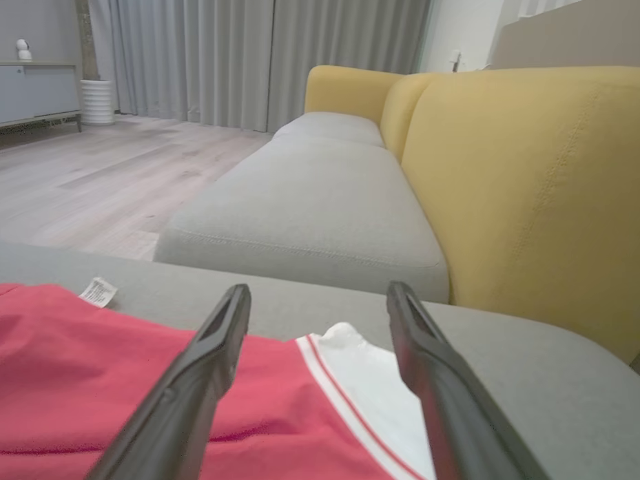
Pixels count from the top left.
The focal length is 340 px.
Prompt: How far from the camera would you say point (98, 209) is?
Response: 146.3 centimetres

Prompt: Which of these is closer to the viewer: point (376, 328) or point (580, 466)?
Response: point (580, 466)

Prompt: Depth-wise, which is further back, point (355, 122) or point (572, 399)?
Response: point (355, 122)

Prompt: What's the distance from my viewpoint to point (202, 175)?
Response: 205.8 centimetres

